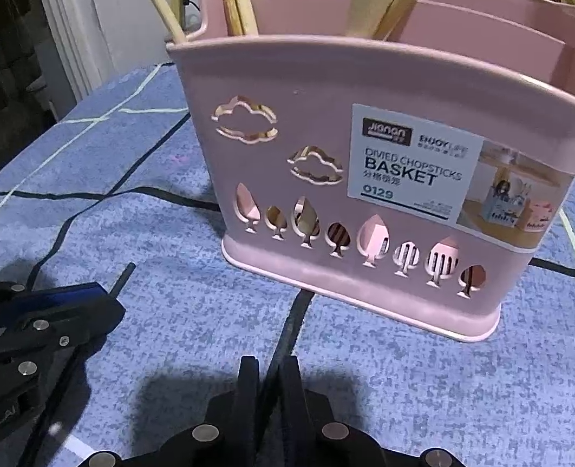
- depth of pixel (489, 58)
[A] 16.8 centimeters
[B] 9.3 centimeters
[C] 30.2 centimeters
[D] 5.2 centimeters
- [B]
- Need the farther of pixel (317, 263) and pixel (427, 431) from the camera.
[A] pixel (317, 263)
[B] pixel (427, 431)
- [A]
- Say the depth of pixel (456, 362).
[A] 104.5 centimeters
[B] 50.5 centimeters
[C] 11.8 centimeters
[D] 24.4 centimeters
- [C]
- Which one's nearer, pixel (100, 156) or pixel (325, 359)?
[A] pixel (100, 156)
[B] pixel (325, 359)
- [B]
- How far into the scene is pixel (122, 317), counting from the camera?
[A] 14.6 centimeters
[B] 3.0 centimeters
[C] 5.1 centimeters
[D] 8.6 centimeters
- [A]
